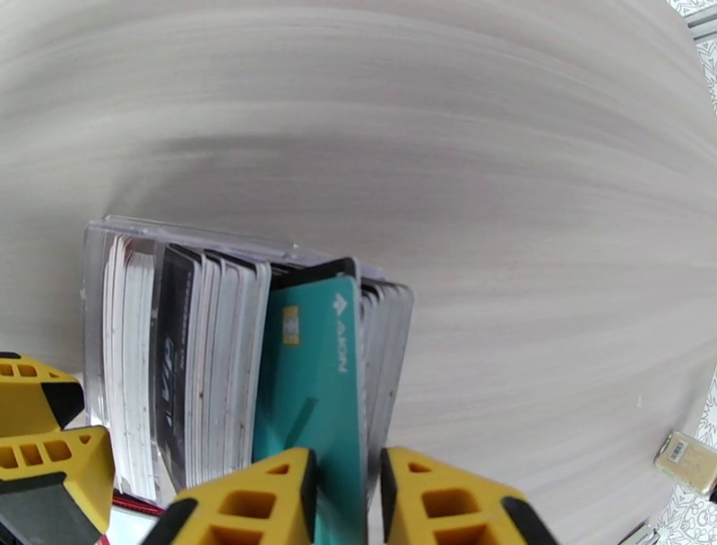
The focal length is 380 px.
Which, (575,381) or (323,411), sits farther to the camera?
(575,381)

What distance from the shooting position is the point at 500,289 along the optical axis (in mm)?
178

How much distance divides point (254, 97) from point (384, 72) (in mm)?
60

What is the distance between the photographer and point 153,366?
0.329 feet

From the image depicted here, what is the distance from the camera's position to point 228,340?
0.303 feet

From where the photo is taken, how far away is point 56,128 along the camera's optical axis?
0.129 m

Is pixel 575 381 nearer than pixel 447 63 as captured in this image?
No

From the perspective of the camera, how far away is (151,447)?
10.0cm

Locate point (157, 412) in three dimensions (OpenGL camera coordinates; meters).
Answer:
(-0.063, -0.043, -0.102)

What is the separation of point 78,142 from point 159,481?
6.06 inches

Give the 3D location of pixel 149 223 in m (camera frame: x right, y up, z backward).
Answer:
(-0.090, 0.024, -0.145)

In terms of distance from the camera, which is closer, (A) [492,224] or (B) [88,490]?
(B) [88,490]

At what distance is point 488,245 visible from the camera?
17.4 cm

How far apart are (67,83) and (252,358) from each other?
175 mm

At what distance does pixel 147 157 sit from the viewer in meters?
0.141

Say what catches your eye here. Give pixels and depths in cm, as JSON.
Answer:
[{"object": "teal card", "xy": [314, 376], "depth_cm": 8.8}]

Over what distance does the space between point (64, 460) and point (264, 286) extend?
94 mm

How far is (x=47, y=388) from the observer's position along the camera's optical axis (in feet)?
0.362
